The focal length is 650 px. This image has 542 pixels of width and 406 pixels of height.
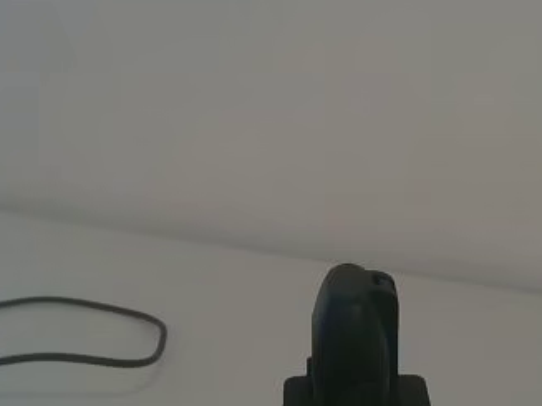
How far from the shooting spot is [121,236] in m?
0.659

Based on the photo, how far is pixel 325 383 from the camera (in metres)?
0.152

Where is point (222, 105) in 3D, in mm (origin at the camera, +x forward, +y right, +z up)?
(627, -44, 90)

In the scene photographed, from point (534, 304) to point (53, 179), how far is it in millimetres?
517

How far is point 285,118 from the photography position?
23.89 inches

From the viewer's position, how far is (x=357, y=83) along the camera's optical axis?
1.867ft

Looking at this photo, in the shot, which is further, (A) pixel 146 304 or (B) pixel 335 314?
(A) pixel 146 304

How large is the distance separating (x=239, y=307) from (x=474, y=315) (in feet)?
0.626

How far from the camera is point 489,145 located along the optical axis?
21.31 inches

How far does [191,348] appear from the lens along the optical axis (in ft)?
1.569

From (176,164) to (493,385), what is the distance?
382 mm

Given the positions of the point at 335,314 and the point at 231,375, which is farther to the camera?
the point at 231,375

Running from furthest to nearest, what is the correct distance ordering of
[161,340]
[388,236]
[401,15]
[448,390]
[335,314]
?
[388,236] > [401,15] > [161,340] > [448,390] > [335,314]

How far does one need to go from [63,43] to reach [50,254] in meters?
0.208

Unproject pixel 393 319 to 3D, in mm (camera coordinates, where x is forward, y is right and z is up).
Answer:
(153, 29, -28)

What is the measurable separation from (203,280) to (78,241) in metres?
0.159

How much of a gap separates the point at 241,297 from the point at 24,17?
1.203ft

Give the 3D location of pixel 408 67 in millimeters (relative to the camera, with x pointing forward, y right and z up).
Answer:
(547, 116, 113)

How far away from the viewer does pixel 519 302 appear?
52.7cm

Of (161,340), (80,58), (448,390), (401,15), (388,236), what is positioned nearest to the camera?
(448,390)

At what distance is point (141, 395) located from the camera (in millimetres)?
430

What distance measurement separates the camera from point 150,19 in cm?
62.5

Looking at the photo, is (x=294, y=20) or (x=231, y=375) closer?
(x=231, y=375)
